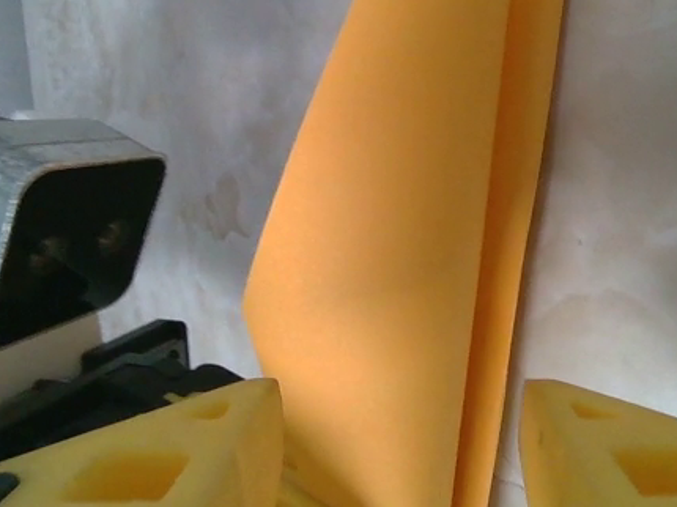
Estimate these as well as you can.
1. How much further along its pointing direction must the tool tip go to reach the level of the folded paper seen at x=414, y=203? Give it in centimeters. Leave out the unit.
2.1
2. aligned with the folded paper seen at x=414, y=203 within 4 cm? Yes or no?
yes
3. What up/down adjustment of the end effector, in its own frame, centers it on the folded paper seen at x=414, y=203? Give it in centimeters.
up 2.4
